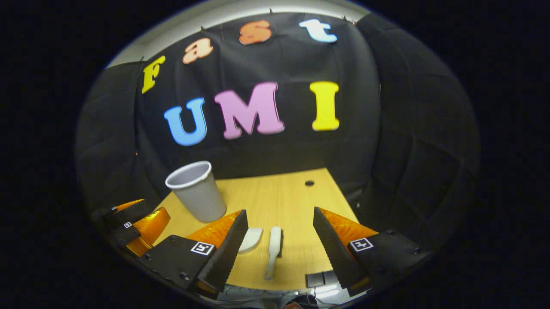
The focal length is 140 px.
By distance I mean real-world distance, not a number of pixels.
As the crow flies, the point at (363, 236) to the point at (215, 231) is 12 centimetres.
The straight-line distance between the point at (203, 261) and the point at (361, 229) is 11 centimetres.
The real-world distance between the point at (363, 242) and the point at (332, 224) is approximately 4 centimetres.
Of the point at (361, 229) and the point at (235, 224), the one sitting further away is the point at (235, 224).
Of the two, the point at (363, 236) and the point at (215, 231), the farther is the point at (215, 231).
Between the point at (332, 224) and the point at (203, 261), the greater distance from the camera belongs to the point at (332, 224).
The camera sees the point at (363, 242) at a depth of 6 centimetres.
